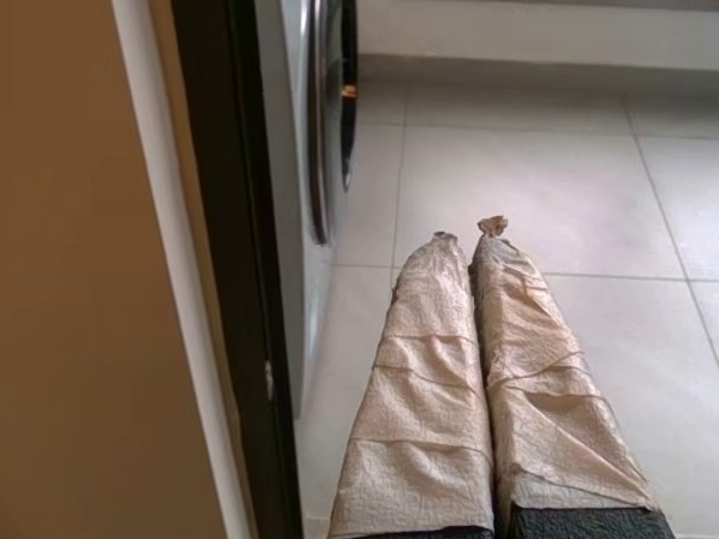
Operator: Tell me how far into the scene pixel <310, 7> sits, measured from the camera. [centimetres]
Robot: 104.3 centimetres
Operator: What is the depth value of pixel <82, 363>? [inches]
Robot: 26.9 inches
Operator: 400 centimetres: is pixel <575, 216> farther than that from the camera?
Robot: no
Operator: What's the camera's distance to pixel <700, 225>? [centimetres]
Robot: 171.6 centimetres
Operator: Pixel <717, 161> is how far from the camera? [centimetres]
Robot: 189.2 centimetres
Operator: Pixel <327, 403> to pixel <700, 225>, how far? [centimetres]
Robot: 95.2 centimetres
